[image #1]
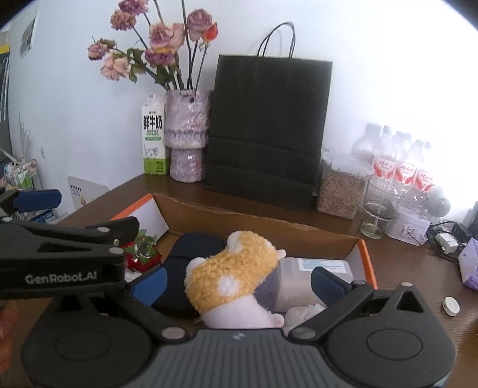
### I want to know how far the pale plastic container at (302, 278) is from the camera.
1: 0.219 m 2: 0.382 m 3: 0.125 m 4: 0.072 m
1

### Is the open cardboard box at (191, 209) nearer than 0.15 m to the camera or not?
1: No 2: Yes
1

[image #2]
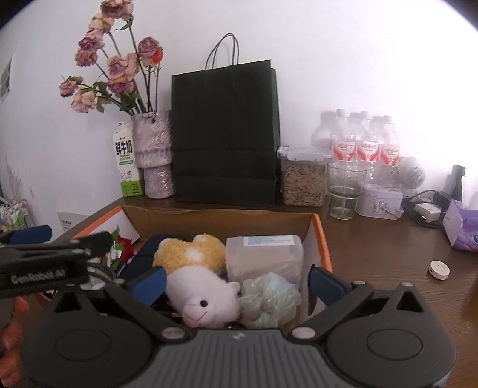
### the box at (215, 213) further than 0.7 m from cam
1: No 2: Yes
1

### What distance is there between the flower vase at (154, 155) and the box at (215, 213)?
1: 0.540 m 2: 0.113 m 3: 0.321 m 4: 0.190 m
3

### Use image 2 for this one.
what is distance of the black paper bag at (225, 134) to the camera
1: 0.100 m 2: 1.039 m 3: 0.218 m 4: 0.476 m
4

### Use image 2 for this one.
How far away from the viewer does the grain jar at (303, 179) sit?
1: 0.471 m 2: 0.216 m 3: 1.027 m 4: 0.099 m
1

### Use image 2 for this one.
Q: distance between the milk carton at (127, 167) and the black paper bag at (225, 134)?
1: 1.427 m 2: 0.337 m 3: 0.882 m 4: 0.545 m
2

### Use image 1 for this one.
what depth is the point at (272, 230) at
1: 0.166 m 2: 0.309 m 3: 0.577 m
2

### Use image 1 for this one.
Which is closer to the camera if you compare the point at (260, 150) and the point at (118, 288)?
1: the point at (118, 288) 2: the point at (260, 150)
1

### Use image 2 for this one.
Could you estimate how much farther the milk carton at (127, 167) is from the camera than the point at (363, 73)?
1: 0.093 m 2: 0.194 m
2

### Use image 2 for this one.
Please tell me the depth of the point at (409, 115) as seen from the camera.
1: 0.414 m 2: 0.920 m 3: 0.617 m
1

